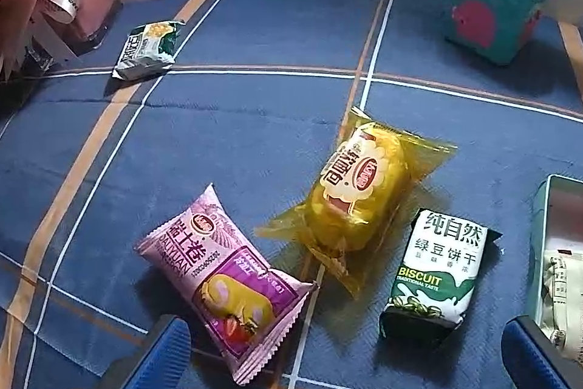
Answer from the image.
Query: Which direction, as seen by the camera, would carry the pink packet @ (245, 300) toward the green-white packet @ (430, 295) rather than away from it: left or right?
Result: Right.
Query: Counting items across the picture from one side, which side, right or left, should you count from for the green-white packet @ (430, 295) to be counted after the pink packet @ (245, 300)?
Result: Left.
